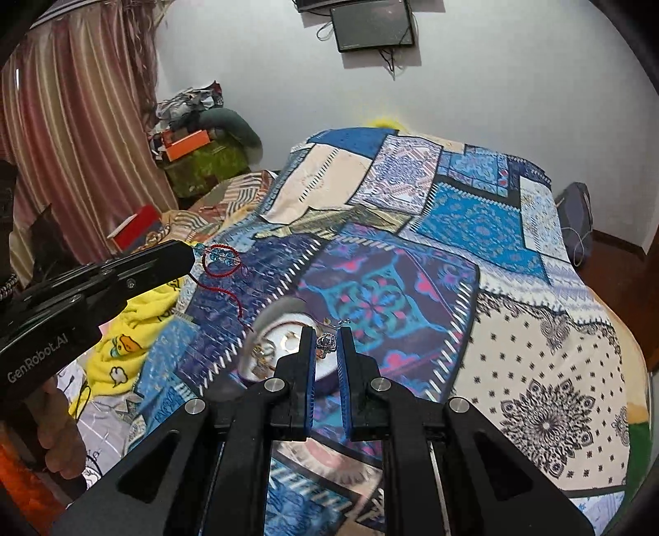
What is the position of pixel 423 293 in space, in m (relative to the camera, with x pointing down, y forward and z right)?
(0.022, 0.255, 0.108)

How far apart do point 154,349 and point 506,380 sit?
545 millimetres

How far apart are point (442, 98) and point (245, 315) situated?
1366 millimetres

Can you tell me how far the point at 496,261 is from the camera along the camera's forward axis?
33.5 cm

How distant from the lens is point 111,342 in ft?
1.271

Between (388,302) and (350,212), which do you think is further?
(350,212)

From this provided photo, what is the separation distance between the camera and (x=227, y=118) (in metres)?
1.321

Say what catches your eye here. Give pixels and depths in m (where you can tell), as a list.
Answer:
- red bracelet (220, 264)
- blue patchwork-print bedspread (412, 231): 0.379 m
- dish (264, 326): 0.249 m

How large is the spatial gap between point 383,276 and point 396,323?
61 millimetres

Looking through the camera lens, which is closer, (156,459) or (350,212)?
(156,459)

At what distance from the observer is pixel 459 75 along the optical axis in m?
0.833

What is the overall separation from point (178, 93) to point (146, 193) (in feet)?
2.476

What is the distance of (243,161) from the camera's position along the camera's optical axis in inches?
65.48

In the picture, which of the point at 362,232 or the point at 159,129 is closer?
the point at 362,232

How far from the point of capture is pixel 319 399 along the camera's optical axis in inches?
8.20

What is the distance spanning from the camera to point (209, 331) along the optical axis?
0.930 feet

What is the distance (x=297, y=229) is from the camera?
18.38 inches

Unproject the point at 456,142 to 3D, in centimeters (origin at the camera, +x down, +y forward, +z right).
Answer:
(-38.9, 61.1, 40.6)
